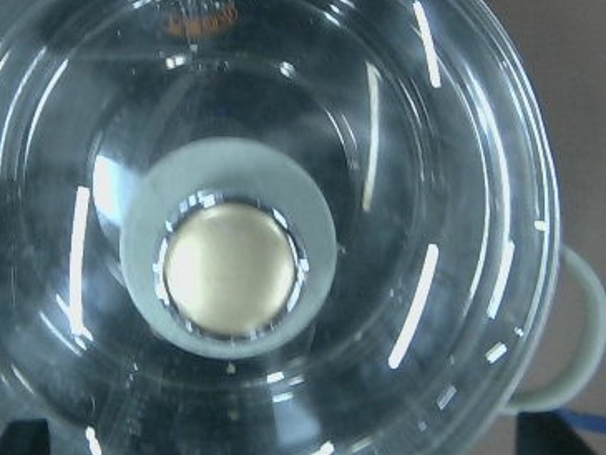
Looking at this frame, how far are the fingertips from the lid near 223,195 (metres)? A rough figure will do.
0.08 m

